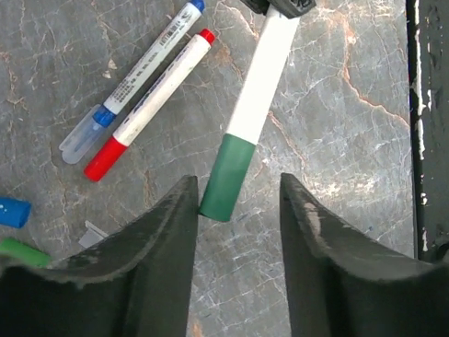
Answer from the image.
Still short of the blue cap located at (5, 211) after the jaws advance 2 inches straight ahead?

No.

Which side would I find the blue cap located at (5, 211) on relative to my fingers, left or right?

Left, I think.

